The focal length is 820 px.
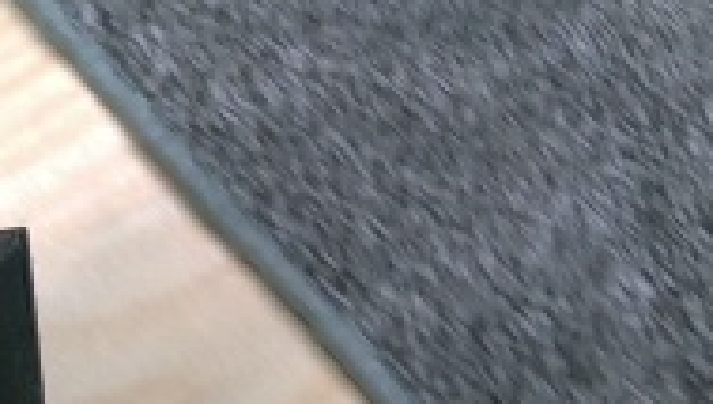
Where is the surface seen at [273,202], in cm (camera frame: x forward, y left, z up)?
(14.4, 1.5, 0.0)

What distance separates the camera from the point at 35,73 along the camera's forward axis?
14.7cm

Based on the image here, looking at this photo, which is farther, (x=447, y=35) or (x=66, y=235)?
(x=447, y=35)

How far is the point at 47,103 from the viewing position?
0.14 m

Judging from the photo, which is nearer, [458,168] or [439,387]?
[439,387]

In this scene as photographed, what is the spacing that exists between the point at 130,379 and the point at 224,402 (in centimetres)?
1.5

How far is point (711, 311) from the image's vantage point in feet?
0.49

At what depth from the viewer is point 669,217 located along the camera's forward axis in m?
0.16

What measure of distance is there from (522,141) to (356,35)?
3.9 centimetres

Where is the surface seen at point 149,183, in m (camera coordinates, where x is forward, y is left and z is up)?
(0.142, 0.037, 0.003)

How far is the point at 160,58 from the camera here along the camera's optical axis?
0.500ft

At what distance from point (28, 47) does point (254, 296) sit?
64 mm

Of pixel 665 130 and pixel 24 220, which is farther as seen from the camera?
pixel 665 130

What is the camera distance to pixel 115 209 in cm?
13.8

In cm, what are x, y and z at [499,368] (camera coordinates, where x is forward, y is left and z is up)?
(13.9, -2.4, -2.8)

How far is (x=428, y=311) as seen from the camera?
141mm

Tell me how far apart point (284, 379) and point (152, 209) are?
0.04m

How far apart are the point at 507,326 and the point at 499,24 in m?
0.07

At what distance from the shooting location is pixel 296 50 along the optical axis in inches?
6.30

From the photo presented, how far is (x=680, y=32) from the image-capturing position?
183 millimetres
